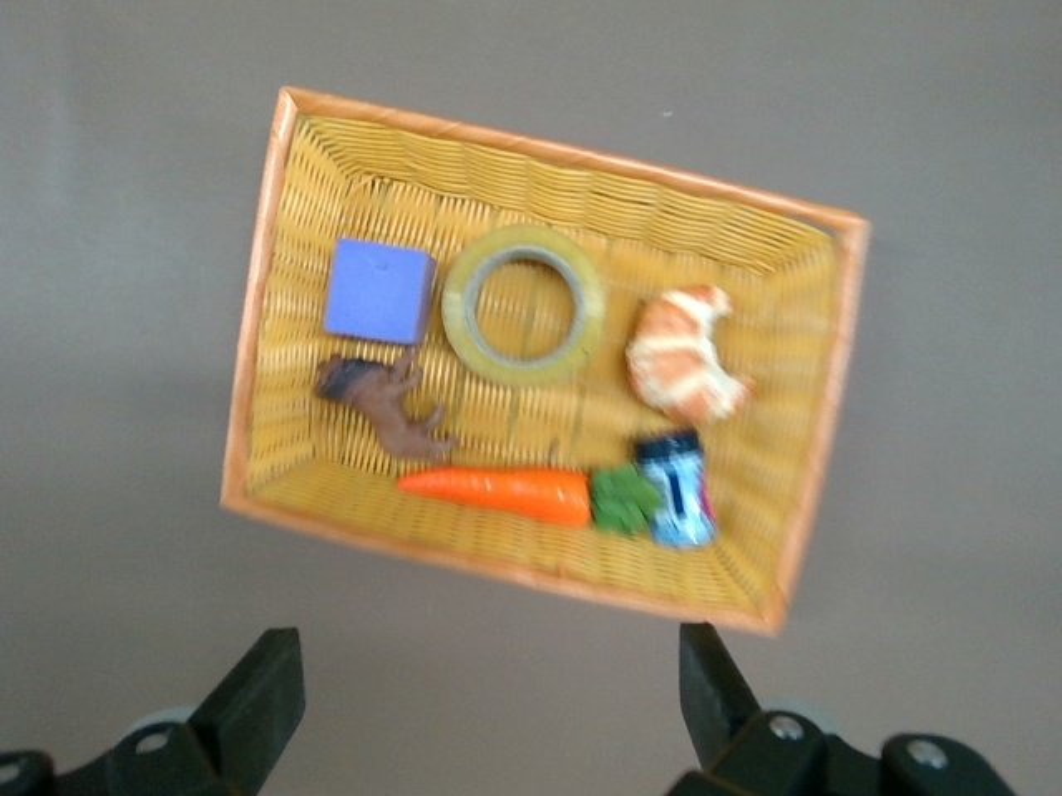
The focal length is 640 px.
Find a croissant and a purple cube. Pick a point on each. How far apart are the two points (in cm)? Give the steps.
Croissant: pixel (681, 377), depth ≈ 44.4 cm
Purple cube: pixel (382, 282), depth ≈ 42.4 cm
Gap across the image ≈ 21.1 cm
Depth gap = 44.4 − 42.4 = 2.0 cm
Straight-line distance = √(gap across the image² + depth gap²) = √(21.1² + 2.0²) = 21.2 cm
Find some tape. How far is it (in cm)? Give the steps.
Position in the image: (540, 244)
Edge pixels: (442, 305), (604, 305)
Span in pixels = 604 − 442 = 162 px
Physical span ≈ 11.3 cm
Distance from the camera = focal length × physical span ÷ span in pixels = 640 × 11.3 ÷ 162 = 44.6 cm
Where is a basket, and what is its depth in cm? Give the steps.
Position in the image: (355, 169)
Edge pixels: (246, 300), (833, 428)
Span in pixels = √((833 − 246)² + (428 − 300)²) = 601 px
Physical span ≈ 39.6 cm
Distance from the camera = focal length × physical span ÷ span in pixels = 640 × 39.6 ÷ 601 = 42.2 cm
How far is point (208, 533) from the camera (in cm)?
49.3
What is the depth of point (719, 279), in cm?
47.6
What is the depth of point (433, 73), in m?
0.474
